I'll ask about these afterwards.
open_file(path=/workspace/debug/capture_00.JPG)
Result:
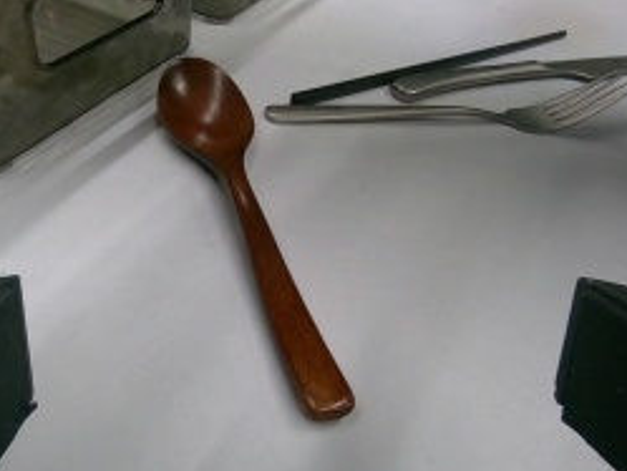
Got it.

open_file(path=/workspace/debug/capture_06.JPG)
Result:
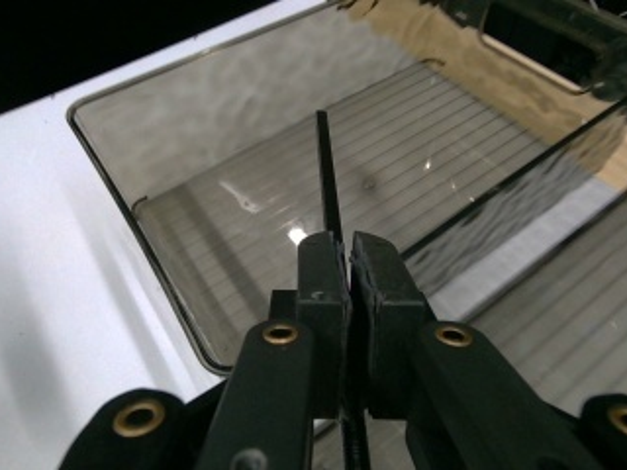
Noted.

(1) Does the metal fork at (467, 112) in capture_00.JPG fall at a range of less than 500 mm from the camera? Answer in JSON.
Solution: {"value": true}
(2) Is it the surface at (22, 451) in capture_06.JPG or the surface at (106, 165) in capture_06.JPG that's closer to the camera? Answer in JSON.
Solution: {"value": "surface at (22, 451) in capture_06.JPG"}
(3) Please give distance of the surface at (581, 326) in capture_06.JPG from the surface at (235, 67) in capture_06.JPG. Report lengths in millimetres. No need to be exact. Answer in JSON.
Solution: {"value_mm": 224}
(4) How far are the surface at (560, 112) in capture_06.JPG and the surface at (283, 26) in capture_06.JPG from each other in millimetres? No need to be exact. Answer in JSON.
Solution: {"value_mm": 179}
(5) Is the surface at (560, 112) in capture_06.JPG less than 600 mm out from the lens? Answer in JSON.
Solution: {"value": true}
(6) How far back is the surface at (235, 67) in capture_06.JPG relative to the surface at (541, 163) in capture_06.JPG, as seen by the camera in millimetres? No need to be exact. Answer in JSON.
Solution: {"value_mm": 65}
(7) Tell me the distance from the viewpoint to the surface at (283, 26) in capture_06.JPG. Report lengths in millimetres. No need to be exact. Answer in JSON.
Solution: {"value_mm": 240}
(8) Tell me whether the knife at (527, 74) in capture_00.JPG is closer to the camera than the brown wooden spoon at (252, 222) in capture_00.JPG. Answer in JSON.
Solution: {"value": false}
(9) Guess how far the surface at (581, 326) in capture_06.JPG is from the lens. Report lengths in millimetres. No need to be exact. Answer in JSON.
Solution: {"value_mm": 209}
